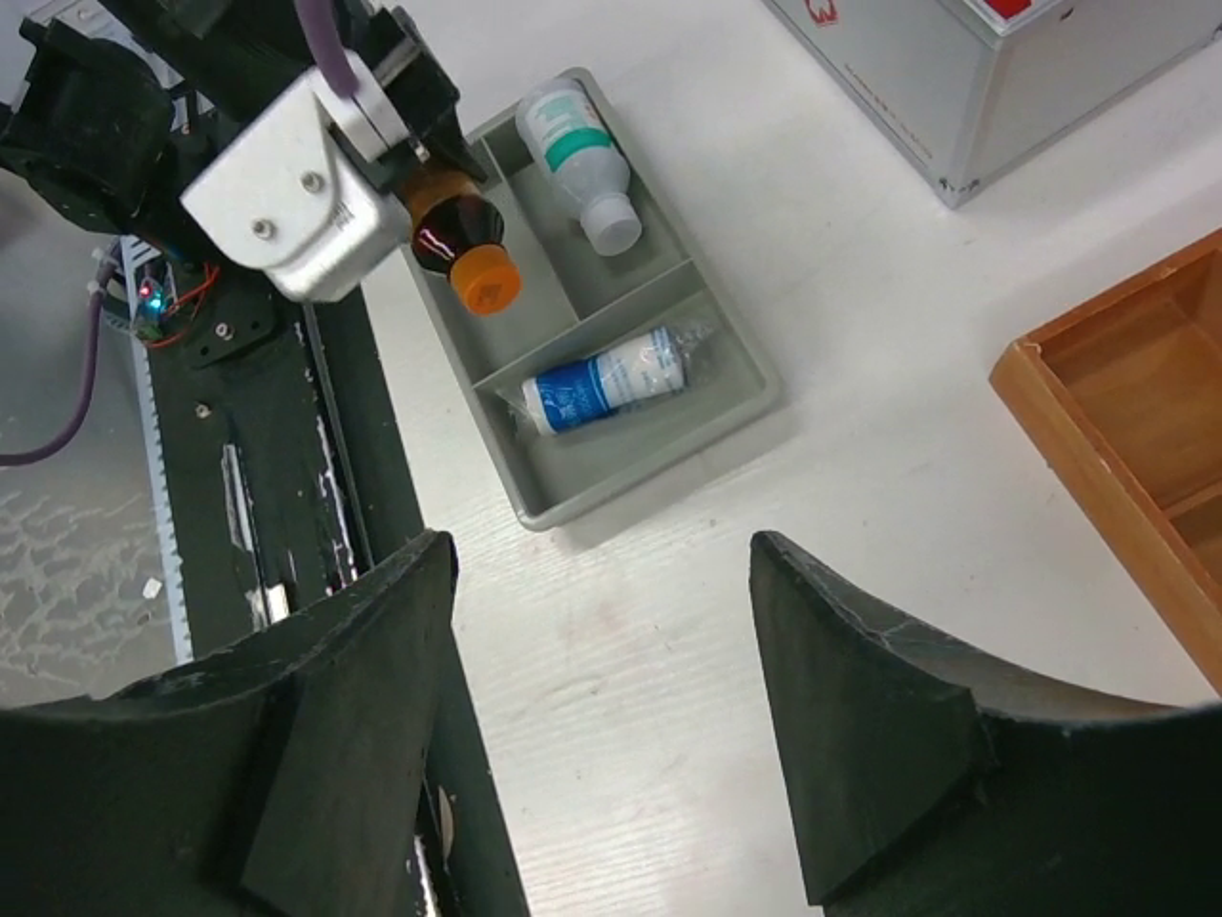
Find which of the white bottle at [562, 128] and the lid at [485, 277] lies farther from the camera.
white bottle

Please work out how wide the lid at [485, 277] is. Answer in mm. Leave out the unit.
27

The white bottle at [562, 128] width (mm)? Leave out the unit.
38

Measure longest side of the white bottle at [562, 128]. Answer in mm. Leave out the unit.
102

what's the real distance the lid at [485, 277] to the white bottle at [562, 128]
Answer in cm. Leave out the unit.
13.0

